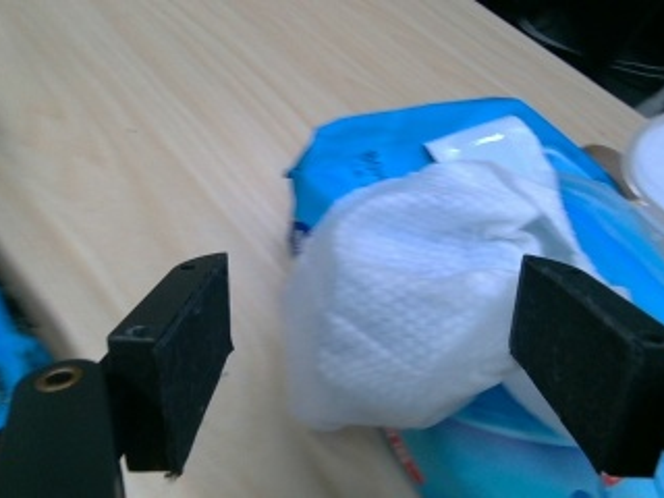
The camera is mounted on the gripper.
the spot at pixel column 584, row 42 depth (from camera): 64.7 inches
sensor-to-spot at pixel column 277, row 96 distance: 10.9 inches
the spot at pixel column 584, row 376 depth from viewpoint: 2.8 inches
